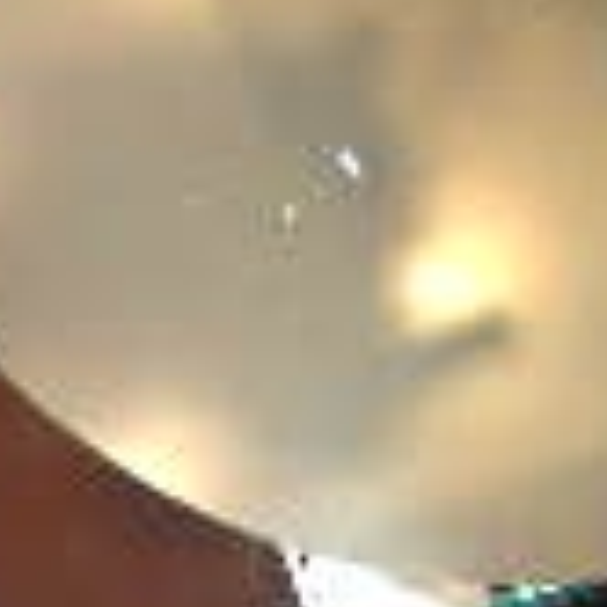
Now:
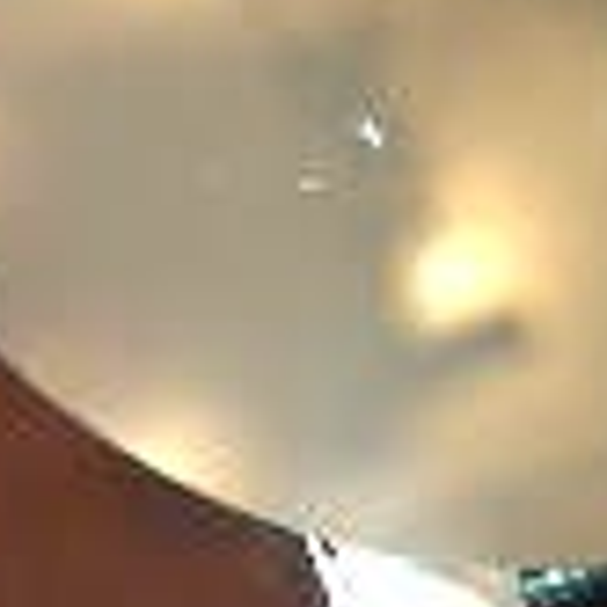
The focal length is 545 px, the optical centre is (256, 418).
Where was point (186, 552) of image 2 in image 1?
[172, 556]
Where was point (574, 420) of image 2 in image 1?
[551, 434]
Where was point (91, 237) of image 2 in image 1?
[83, 242]
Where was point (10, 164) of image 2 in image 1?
[7, 168]
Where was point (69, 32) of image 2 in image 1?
[68, 40]
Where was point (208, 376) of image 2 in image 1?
[193, 381]
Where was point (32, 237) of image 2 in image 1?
[26, 240]
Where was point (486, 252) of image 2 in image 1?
[468, 267]
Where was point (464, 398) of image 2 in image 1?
[443, 410]
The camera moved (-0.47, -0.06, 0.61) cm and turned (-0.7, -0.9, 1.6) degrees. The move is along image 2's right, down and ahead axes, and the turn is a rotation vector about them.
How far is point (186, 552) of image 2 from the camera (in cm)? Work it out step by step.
In image 1: (172, 556)
Lens distortion: small
Without the rotation = (172, 556) rotated by (0.7, 0.9, -1.6) degrees = (185, 551)
Parallax in x = 185 - 186 = -1 px, too small to triangulate
Estimated depth ~ 125.4 cm
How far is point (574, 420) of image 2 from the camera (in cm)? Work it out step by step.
In image 1: (551, 434)
Lens distortion: too large to triangulate
Estimated depth ~ 27.1 cm
